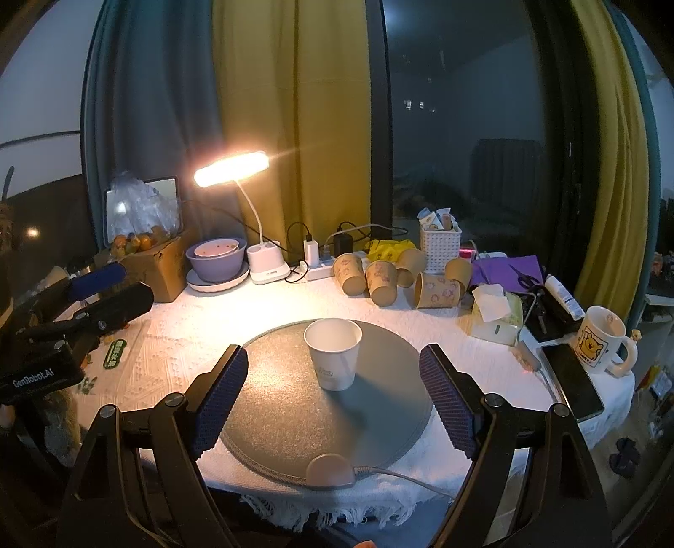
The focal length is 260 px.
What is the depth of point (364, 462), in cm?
22.6
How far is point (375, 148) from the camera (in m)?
0.626
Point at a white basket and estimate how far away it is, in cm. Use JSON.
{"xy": [441, 246], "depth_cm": 59.7}
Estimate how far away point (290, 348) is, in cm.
41.2
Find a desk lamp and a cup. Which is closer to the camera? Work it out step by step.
Desk lamp: at (265, 259), depth ~ 65.6 cm
Cup: at (333, 339), depth ~ 34.4 cm
Comparison: 34.4 < 65.6
Closer: cup
